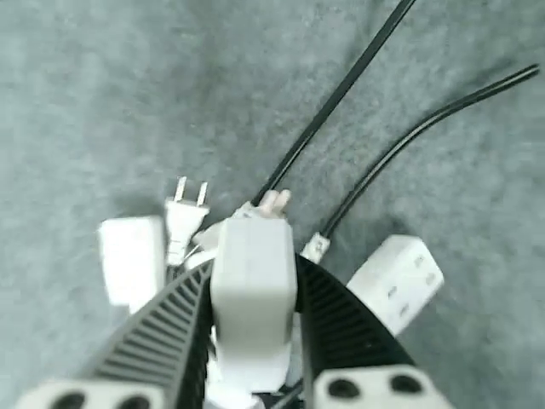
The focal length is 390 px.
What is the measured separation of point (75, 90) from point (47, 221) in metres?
0.083

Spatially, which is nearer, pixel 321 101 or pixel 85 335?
pixel 321 101

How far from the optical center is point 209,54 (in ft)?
0.625

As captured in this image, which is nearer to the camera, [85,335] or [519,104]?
[519,104]

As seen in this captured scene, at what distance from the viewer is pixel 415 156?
188mm

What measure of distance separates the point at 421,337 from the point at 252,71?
0.545 ft

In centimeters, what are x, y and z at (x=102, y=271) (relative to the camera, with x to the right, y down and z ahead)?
(-10.1, 4.4, 24.2)

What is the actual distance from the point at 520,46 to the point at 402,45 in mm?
50

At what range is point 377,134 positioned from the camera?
0.188 metres

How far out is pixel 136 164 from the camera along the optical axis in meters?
0.215

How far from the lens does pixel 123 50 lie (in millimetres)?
198

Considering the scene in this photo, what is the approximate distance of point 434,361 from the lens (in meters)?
0.211

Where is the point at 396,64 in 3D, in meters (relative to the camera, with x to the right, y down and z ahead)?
(0.061, -0.062, 0.178)

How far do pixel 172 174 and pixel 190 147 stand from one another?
1.9cm

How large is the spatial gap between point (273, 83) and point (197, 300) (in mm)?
123

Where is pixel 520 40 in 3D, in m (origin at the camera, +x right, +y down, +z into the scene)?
(0.111, -0.069, 0.167)

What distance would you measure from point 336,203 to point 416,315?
0.075m

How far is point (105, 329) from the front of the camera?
25.4 cm

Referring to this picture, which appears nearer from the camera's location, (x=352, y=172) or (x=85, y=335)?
(x=352, y=172)

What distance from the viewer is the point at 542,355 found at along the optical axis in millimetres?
199

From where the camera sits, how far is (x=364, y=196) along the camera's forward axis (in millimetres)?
199
